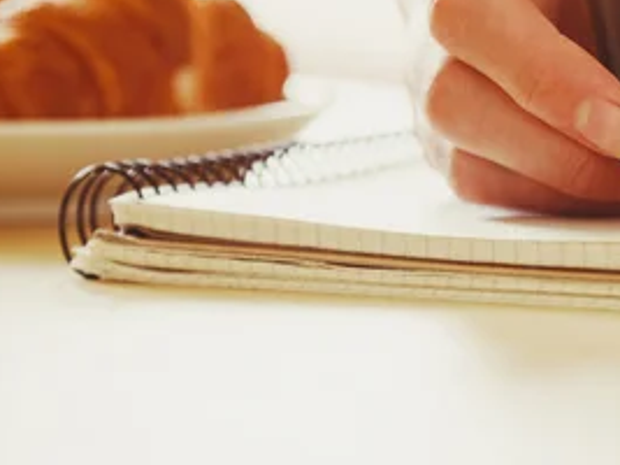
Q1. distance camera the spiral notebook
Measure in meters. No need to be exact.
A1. 0.61 m

